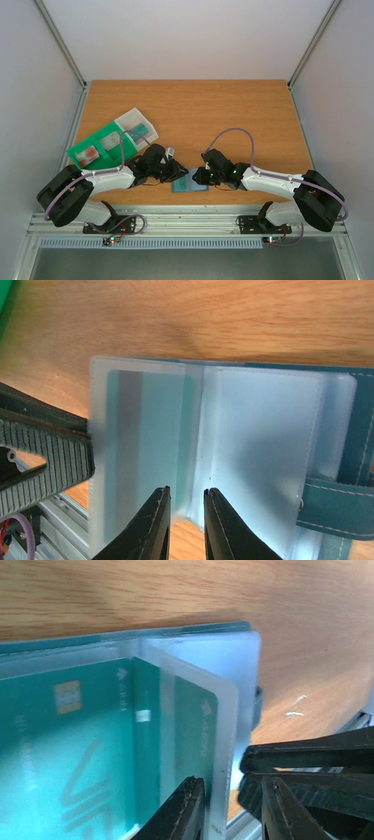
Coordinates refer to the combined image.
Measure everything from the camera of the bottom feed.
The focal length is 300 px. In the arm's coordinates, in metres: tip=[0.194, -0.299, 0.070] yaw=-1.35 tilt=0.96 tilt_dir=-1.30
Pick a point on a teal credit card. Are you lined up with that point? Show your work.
Teal credit card: at (59, 760)
Spot straight below the gripper: (187, 769)
Gap right in the picture: about -0.027 m
Gap up in the picture: about 0.006 m
Picture right, in the arm's axes = (cos(yaw), sin(yaw)) = (cos(-1.35), sin(-1.35)) = (0.219, -0.976)
Picture up, in the arm's axes = (-sin(yaw), cos(yaw)) = (0.976, 0.219)
Move = gap right * picture right + gap up * picture up = -0.027 * (0.219, -0.976) + 0.006 * (0.976, 0.219) = (0.000, 0.028) m
New position = tip + move = (0.194, -0.299) + (0.000, 0.028) = (0.194, -0.271) m
Distance to move = sqrt(0.000^2 + 0.028^2) = 0.028 m
Lined up (within 0.02 m)? 0.028 >= 0.02, so no
